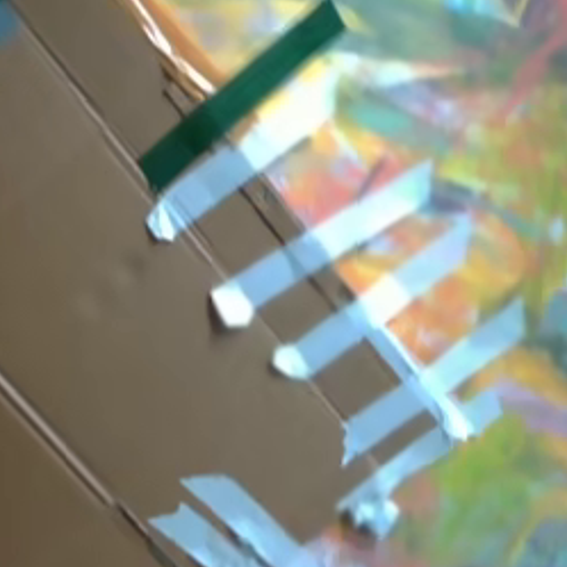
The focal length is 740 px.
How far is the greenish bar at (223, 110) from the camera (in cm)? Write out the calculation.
True size ≈ 32.2 cm
Edges: (145, 178), (336, 12)
Size in the image = √((336 - 145)² + (178 - 12)²) = 253 px
Distance from the camera = focal length · true size / size in the image = 740 · 32.2 / 253 = 94.2 cm
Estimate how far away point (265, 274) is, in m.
0.97
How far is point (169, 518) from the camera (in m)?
1.01
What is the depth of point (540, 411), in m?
1.06
